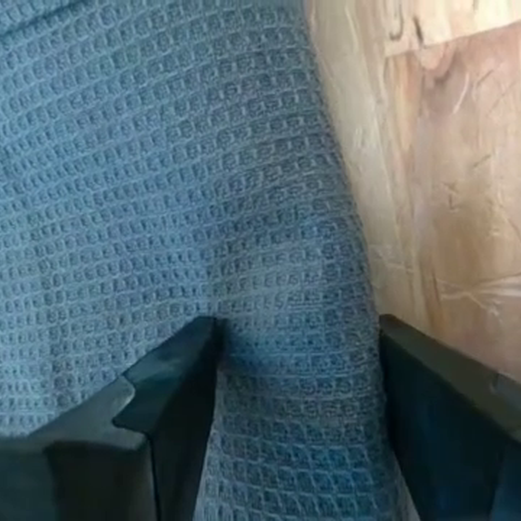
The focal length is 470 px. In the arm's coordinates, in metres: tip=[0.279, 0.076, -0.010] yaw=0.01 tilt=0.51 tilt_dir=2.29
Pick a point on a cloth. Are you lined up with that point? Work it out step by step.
Cloth: pixel (73, 151)
Spot straight below the gripper: (296, 342)
Offset right in the picture ≈ -0.055 m
Offset up in the picture ≈ 0.047 m
Picture right, in the arm's axes = (cos(yaw), sin(yaw)) = (cos(0.01), sin(0.01)) = (1.000, 0.010)
Picture up, in the arm's axes = (-sin(yaw), cos(yaw)) = (-0.010, 1.000)
Move = offset right × picture right + offset up × picture up = -0.055 × (1.000, 0.010) + 0.047 × (-0.010, 1.000) = (-0.055, 0.046) m
New position = tip + move = (0.279, 0.076) + (-0.055, 0.046) = (0.224, 0.122) m
Distance to move = √((-0.055)² + 0.046²) = 0.072 m
Lined up (within 0.02 m)? 0.072 ≥ 0.02, so no
